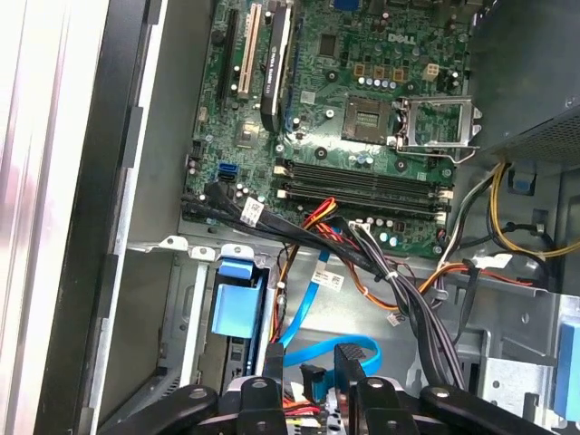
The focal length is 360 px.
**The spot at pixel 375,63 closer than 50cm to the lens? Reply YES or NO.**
YES

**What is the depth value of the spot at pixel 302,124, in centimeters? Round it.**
34cm

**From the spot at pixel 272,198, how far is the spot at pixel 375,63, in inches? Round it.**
6in

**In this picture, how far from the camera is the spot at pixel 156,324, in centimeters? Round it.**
31cm

